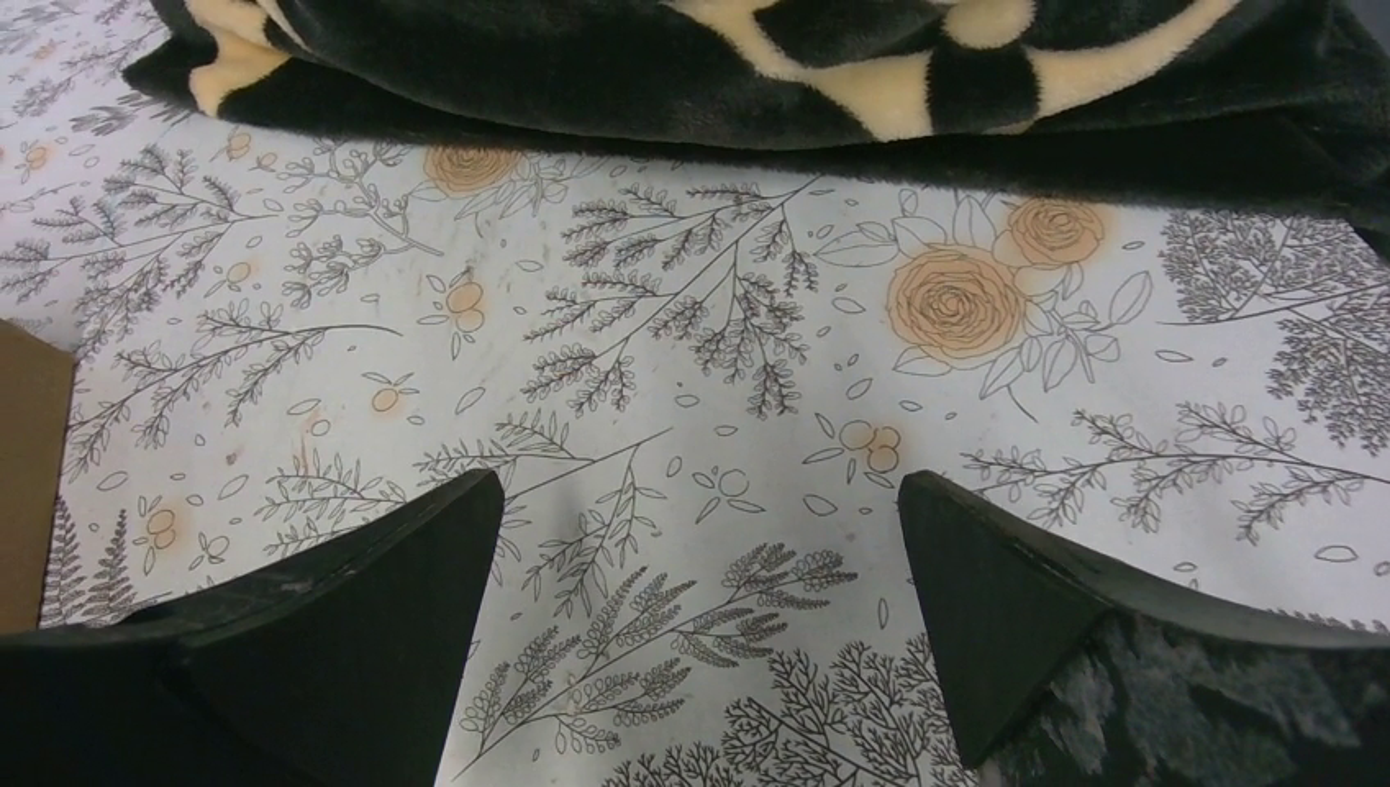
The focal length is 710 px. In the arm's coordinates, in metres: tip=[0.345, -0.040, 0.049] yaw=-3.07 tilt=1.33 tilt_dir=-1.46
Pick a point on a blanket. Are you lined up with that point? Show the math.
Blanket: at (1151, 102)
Spot straight below the gripper: (725, 544)
Offset right in the picture ≈ 0.130 m
Offset up in the picture ≈ 0.121 m
Picture right, in the arm's axes = (cos(yaw), sin(yaw)) = (cos(-3.07), sin(-3.07)) = (-0.997, -0.072)
Picture up, in the arm's axes = (-sin(yaw), cos(yaw)) = (0.072, -0.997)
Move = offset right × picture right + offset up × picture up = 0.130 × (-0.997, -0.072) + 0.121 × (0.072, -0.997) = (-0.121, -0.130) m
New position = tip + move = (0.345, -0.040) + (-0.121, -0.130) = (0.224, -0.170) m
Length of the move = √((-0.121)² + (-0.130)²) = 0.178 m
Lined up (within 0.02 m)? 0.178 ≥ 0.02, so no
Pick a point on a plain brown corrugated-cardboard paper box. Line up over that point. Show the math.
Plain brown corrugated-cardboard paper box: at (36, 364)
Spot straight below the gripper: (725, 544)
Offset right in the picture ≈ -0.231 m
Offset up in the picture ≈ 0.066 m
Picture right, in the arm's axes = (cos(yaw), sin(yaw)) = (cos(-3.07), sin(-3.07)) = (-0.997, -0.072)
Picture up, in the arm's axes = (-sin(yaw), cos(yaw)) = (0.072, -0.997)
Move = offset right × picture right + offset up × picture up = -0.231 × (-0.997, -0.072) + 0.066 × (0.072, -0.997) = (0.235, -0.049) m
New position = tip + move = (0.345, -0.040) + (0.235, -0.049) = (0.580, -0.089) m
Length of the move = √(0.235² + (-0.049)²) = 0.240 m
Already lined up (within 0.02 m)? 0.240 ≥ 0.02, so no
